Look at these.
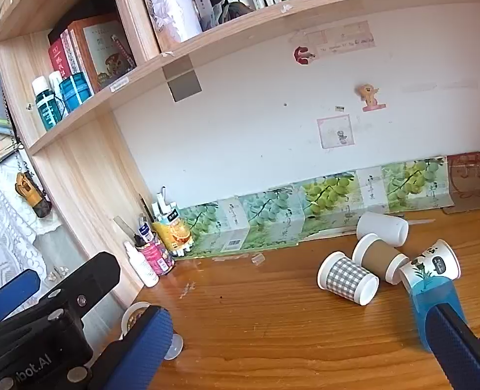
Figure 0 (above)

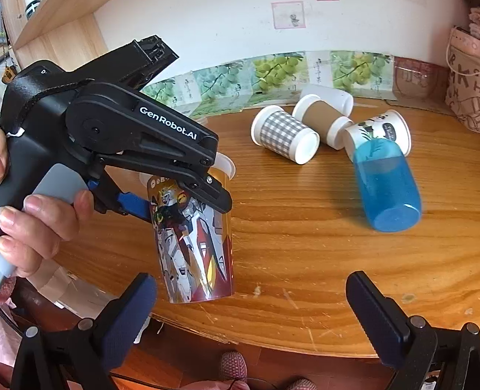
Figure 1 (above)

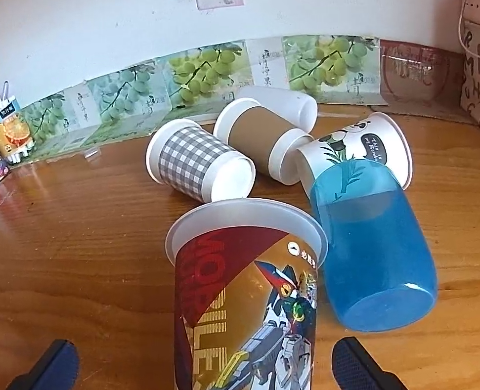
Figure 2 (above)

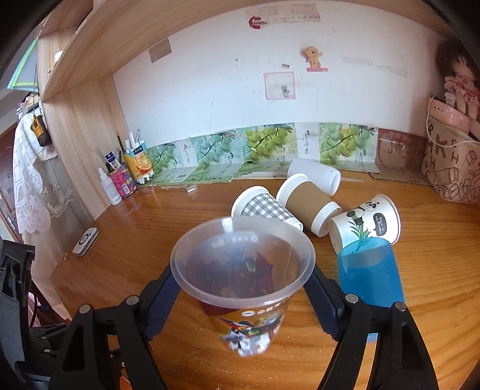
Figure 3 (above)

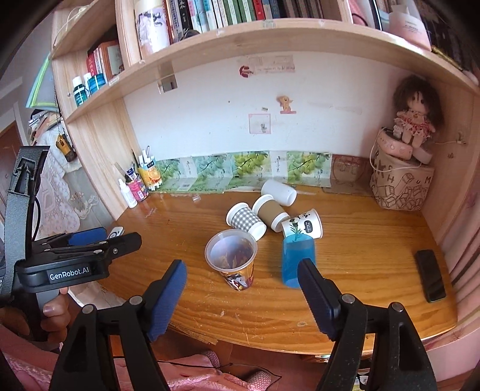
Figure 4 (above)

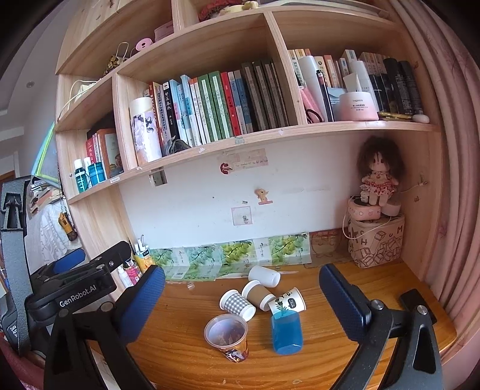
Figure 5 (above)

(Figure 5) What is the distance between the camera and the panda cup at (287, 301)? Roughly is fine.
424 mm.

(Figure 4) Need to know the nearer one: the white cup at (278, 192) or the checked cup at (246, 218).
The checked cup is nearer.

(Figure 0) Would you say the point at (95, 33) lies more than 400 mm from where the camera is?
Yep.

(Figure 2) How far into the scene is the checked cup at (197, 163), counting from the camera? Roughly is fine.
About 251 mm.

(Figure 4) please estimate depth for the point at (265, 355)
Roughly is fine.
Maybe 777 mm.

